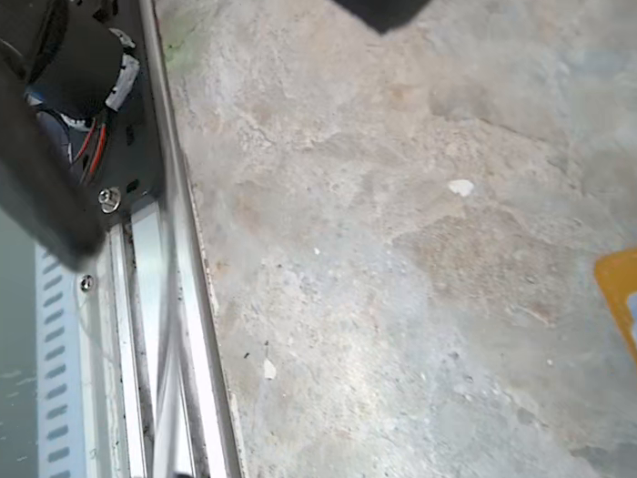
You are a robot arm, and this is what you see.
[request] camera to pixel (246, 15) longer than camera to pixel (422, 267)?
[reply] Yes
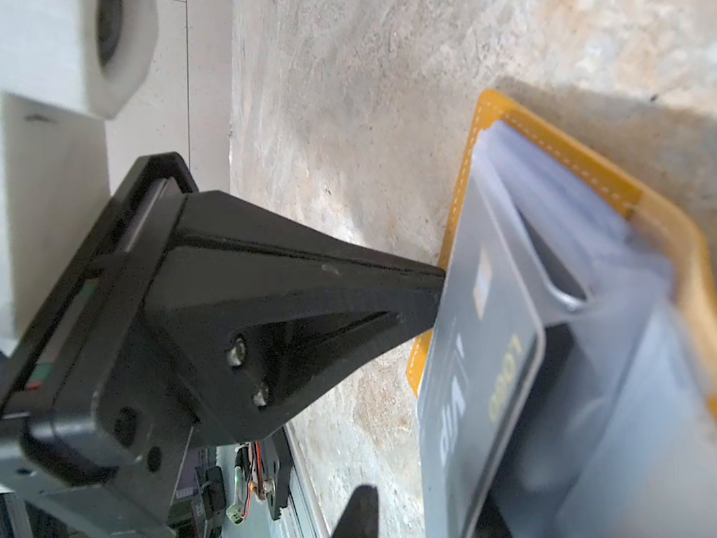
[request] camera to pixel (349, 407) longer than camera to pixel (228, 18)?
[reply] No
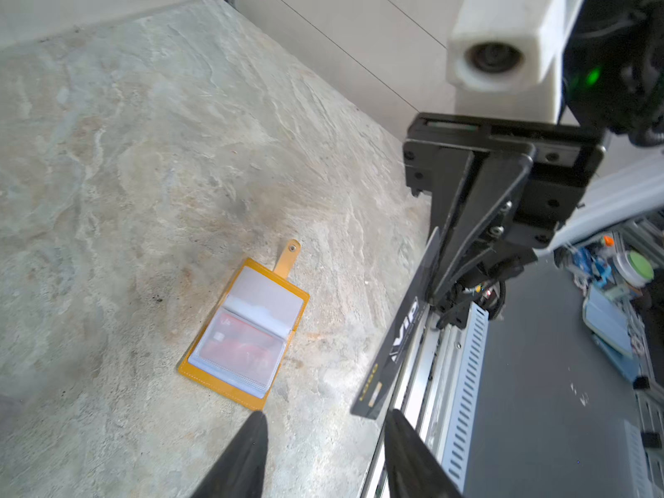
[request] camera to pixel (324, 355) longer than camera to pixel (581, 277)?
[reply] No
